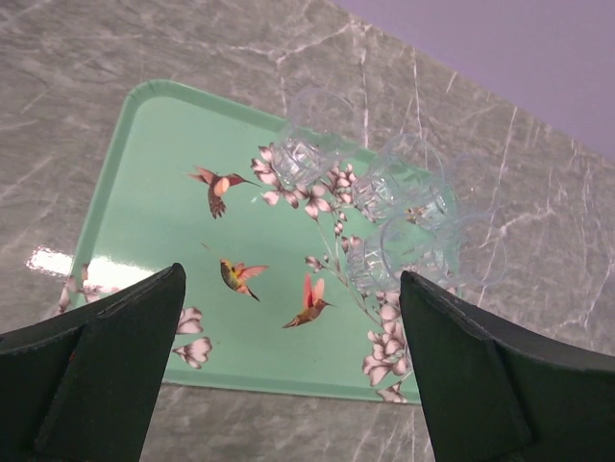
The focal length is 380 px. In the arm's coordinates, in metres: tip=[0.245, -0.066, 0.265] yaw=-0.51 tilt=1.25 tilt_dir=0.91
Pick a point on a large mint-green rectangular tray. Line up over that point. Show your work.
Large mint-green rectangular tray: at (150, 220)
Spot straight below the gripper: (191, 326)
Offset right in the picture: about -0.052 m
Offset up in the picture: about 0.101 m
Picture right, in the arm's axes = (cos(yaw), sin(yaw)) = (cos(-0.51), sin(-0.51)) = (0.873, -0.488)
Picture up, in the arm's axes = (-sin(yaw), cos(yaw)) = (0.488, 0.873)
Move = offset right * picture right + offset up * picture up = -0.052 * (0.873, -0.488) + 0.101 * (0.488, 0.873) = (0.004, 0.114) m
Goal = tip + move = (0.245, -0.066) + (0.004, 0.114) = (0.249, 0.048) m
Length of the move = sqrt(0.004^2 + 0.114^2) = 0.114 m
Lined up before moving (within 0.02 m)? 0.114 >= 0.02, so no
